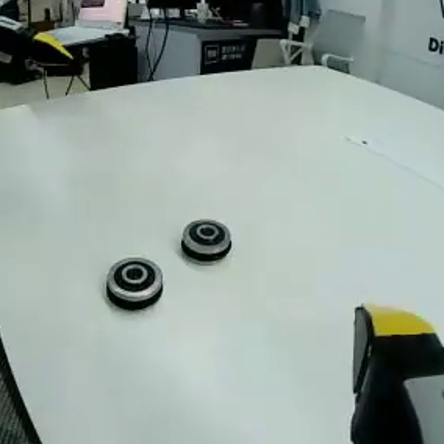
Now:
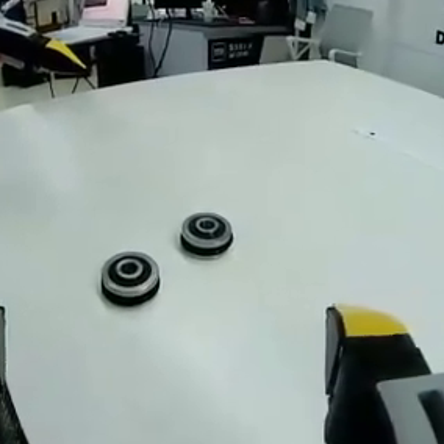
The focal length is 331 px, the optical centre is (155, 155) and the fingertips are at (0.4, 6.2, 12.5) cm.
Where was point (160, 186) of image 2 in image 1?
[159, 192]
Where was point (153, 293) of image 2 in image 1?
[157, 298]
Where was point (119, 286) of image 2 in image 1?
[125, 291]
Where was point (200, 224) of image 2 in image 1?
[201, 231]
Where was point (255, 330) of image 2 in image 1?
[255, 334]
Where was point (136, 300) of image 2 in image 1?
[141, 305]
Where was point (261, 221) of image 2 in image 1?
[259, 228]
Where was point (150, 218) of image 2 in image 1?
[148, 223]
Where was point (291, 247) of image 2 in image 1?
[288, 254]
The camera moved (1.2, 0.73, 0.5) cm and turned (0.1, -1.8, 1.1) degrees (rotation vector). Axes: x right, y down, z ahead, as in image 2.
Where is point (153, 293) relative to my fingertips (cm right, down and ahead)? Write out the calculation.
In image 1: (157, 298)
Lens distortion: large, but it mostly cancels out here
Corrected for the turn = (157, 298) rotated by (-0.1, 1.8, -1.1) degrees = (170, 299)
Disparity in x = 170 - 153 = 17 px
Pixels from centre = 170 - 155 = 15 px
Depth = (focal length * move right - pixels from centre * move ahead) / disparity = (331 * 1.2 - 15 * 0.5) / 17 = (397.2 - 7.5) / 17 = 389.7 / 17 = 22.9 cm
Right of the camera: about -0.1 cm
Down from the camera: about 10.2 cm
Offset = (right, down, depth) - fingertips = (-0.1, 10.2, 22.9) - (0.4, 6.2, 12.5) = (-0.5, 4.0, 10.4) cm
Between the fingers? no
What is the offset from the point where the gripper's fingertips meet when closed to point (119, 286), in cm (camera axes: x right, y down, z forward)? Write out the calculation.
In image 1: (125, 291)
Lens distortion: small
Corrected for the turn = (125, 291) rotated by (-0.1, 1.8, -1.1) degrees = (138, 292)
Disparity in x = 138 - 119 = 19 px
Pixels from centre = 138 - 155 = -17 px
Depth = (focal length * move right - pixels from centre * move ahead) / disparity = (331 * 1.2 - (-17) * 0.5) / 19 = (397.2 - (-8.5)) / 19 = 405.7 / 19 = 21.4 cm
Right of the camera: about -2.5 cm
Down from the camera: about 9.0 cm
Offset = (right, down, depth) - fingertips = (-2.5, 9.0, 21.4) - (0.4, 6.2, 12.5) = (-2.9, 2.8, 8.9) cm
Between the fingers? no
